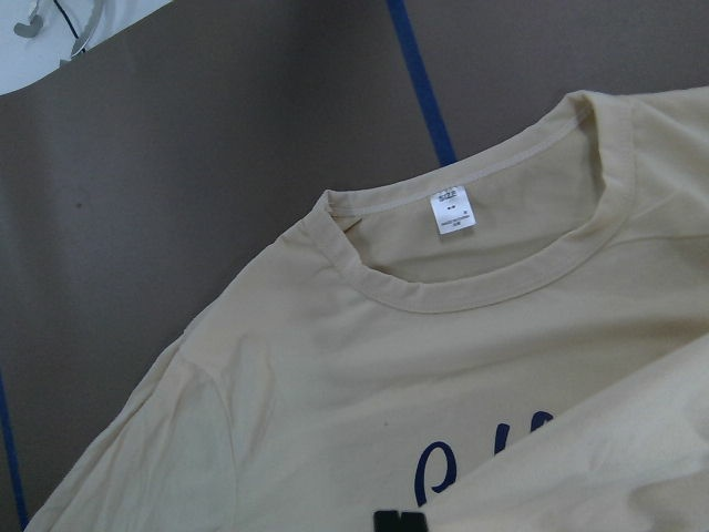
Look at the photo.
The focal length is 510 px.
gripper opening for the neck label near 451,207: 2.1 centimetres.
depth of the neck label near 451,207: 29.4 centimetres.
